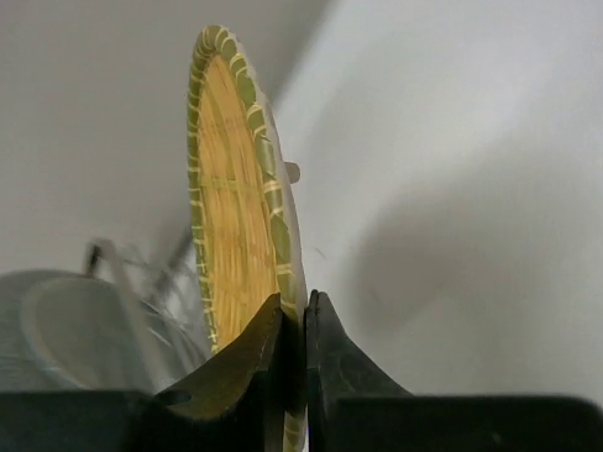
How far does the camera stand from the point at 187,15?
0.415 meters

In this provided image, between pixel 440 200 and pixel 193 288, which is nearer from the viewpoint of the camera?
pixel 440 200

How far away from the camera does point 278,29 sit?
44.8cm

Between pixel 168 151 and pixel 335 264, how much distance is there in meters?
0.239

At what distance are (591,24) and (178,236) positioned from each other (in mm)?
474

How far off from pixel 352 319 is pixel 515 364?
0.123 meters

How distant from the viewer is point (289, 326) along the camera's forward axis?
0.120m

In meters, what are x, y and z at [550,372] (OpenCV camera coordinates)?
(0.120, 0.071, 0.228)

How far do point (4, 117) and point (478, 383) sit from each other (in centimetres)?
43.0

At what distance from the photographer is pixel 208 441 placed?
0.147 ft

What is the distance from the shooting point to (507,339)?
0.248 m

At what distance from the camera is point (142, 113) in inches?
18.36

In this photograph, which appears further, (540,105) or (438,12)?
(438,12)

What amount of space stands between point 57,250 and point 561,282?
515 millimetres

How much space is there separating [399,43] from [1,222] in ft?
1.398

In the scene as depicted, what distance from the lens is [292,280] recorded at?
12.4 centimetres

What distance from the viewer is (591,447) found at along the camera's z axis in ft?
0.098

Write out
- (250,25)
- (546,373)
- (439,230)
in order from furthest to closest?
(250,25)
(439,230)
(546,373)

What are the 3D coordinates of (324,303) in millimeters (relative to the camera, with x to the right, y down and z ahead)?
(6, 21, 134)

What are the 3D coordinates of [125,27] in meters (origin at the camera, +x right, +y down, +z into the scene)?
(-0.144, -0.162, 0.407)

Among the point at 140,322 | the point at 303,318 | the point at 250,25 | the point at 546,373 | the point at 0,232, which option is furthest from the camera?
the point at 0,232

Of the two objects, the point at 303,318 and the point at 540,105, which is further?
the point at 540,105

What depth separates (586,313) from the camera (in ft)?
0.720
